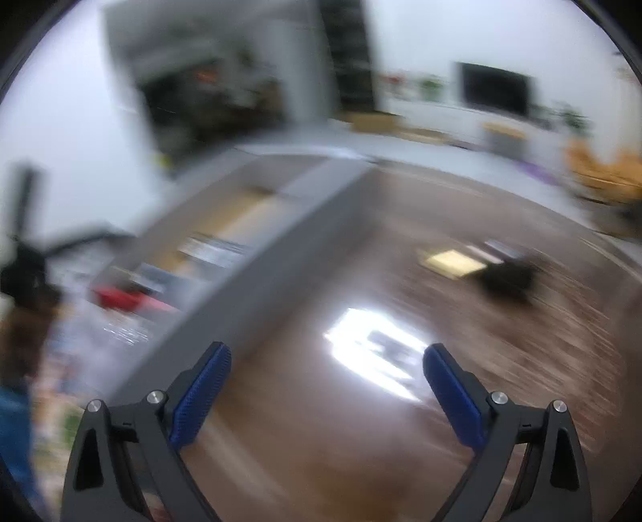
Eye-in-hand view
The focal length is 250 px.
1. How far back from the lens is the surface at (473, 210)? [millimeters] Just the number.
393
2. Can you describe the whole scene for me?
My two gripper fingers with blue pads reach over a shiny brown surface, and the view is blurred by motion. A pale yellow item and a dark object lie on the surface, with a grey divider and some clutter to the left. Behind it is a bright room with white walls, a dark screen and some plants.
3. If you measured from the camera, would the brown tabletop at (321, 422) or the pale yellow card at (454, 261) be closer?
brown tabletop
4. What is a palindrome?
A palindrome is a word or phrase that reads the same forwards and backwards, such as 'level'.
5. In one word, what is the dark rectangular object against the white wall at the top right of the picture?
Screen
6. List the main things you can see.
Gripper fingers, shiny brown surface, grey divider, yellow item, dark object, screen, plants
